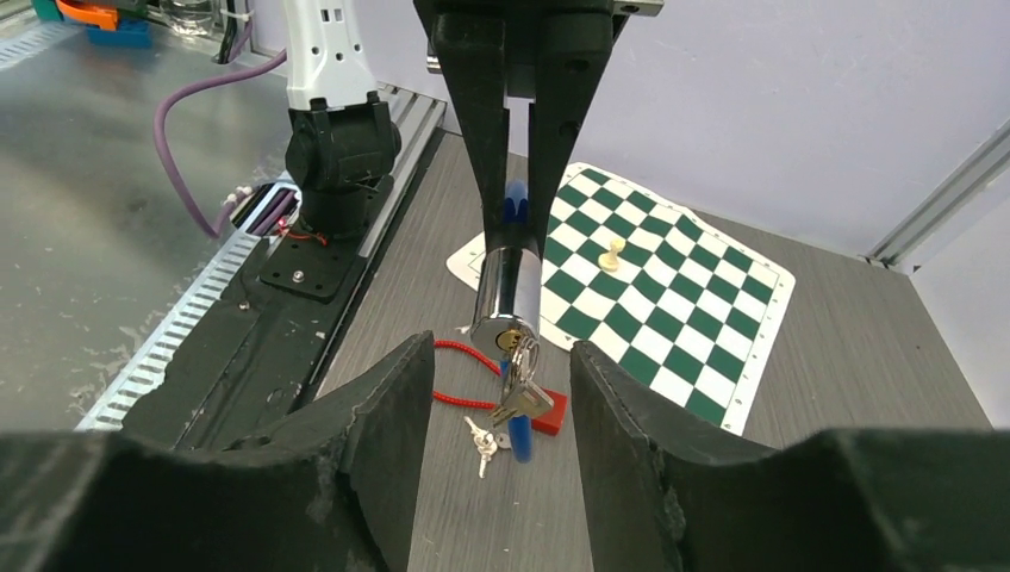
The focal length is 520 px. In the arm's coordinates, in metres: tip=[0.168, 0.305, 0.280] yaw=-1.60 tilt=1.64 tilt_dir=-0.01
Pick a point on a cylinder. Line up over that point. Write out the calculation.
Cylinder: pixel (504, 298)
Where the gripper would land: below the picture
Gap right in the picture ~ 0.006 m
Gap up in the picture ~ 0.033 m
Picture right, in the arm's axes = (cos(yaw), sin(yaw)) = (cos(-1.60), sin(-1.60)) = (-0.029, -1.000)
Picture up, in the arm's axes = (-sin(yaw), cos(yaw)) = (1.000, -0.029)
Move = gap right * picture right + gap up * picture up = 0.006 * (-0.029, -1.000) + 0.033 * (1.000, -0.029) = (0.033, -0.007) m
Target = tip + move = (0.168, 0.305) + (0.033, -0.007) = (0.201, 0.298) m
Distance to move = sqrt(0.033**2 + (-0.007)**2) = 0.034 m
Lined up before the move (within 0.02 m)? 0.034 >= 0.02, so no
